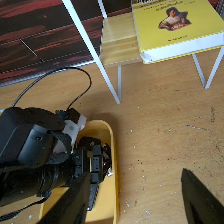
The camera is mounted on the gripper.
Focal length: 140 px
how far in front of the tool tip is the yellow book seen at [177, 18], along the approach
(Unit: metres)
0.278 m
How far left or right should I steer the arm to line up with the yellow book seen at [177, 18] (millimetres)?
95 mm to the right
